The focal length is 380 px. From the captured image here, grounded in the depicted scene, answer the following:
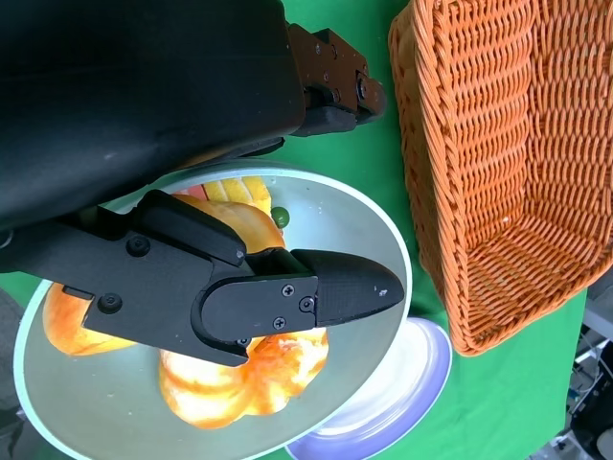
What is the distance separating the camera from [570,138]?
0.320 meters

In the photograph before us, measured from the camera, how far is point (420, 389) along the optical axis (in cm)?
44.8

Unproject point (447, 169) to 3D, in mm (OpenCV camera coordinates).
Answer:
(79, -36, 219)

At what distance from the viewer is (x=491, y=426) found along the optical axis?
0.596 m

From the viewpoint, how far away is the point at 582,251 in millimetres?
353

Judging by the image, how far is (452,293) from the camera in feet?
0.878

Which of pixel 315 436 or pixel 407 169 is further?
pixel 315 436

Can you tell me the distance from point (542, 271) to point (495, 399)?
30.2 cm

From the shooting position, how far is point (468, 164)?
32.1 centimetres

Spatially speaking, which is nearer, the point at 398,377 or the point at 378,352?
the point at 378,352

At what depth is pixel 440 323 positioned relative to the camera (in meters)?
0.413

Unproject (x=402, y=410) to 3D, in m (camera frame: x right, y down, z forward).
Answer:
(0.109, 0.219, 0.454)

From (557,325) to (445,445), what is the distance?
0.243 meters

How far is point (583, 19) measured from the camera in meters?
0.272

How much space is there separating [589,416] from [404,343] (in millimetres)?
1811

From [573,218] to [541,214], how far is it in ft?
0.090

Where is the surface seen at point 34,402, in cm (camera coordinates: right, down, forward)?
(-12.6, 7.8, 16.7)

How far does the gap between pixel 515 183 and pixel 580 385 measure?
1.768 m

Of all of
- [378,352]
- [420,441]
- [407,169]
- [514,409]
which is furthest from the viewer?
[514,409]

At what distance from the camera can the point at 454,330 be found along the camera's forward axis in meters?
0.291

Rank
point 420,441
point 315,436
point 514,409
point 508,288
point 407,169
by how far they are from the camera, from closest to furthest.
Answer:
point 407,169, point 508,288, point 315,436, point 420,441, point 514,409

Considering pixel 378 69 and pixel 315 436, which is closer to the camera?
pixel 378 69

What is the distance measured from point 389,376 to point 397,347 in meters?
0.043
